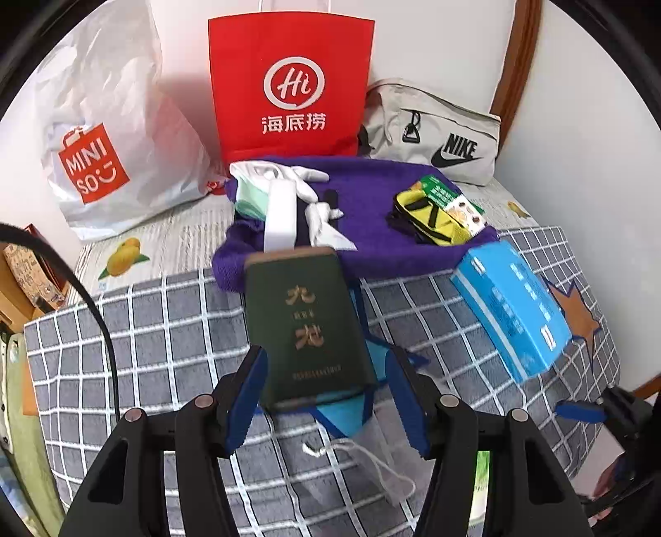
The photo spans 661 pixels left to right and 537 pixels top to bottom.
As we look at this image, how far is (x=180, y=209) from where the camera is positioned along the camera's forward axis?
32.1 centimetres

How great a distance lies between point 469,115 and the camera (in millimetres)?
370

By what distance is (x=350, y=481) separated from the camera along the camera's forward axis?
15.7 cm

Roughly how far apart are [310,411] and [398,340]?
0.346 feet

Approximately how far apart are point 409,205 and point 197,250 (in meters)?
0.279

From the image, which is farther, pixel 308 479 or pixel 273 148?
pixel 273 148

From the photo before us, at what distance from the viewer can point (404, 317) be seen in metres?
0.248

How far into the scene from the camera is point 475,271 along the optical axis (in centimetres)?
24.3

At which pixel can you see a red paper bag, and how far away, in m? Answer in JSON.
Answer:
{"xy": [289, 87], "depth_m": 0.270}

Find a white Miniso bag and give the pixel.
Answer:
[108,136]

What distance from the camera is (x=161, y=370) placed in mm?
191

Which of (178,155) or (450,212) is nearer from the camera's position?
(178,155)

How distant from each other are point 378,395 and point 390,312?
0.085 m

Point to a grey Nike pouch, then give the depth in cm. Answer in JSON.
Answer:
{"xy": [438, 132], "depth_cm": 36.3}

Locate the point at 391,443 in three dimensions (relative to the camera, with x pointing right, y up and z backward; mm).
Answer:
(53, -129, -177)

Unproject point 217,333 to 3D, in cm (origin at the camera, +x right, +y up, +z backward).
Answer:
(-10.0, -4.3, -21.7)

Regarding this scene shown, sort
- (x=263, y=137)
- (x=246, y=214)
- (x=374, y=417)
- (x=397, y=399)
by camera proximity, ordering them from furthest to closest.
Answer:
1. (x=263, y=137)
2. (x=246, y=214)
3. (x=374, y=417)
4. (x=397, y=399)

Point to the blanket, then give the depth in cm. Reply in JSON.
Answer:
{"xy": [165, 331], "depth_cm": 20.9}

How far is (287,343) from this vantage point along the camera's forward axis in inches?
6.36

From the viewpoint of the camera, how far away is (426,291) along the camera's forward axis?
27.5 cm

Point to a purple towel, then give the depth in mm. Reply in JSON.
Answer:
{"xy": [380, 231], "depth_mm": 316}

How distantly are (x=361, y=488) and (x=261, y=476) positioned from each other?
79mm
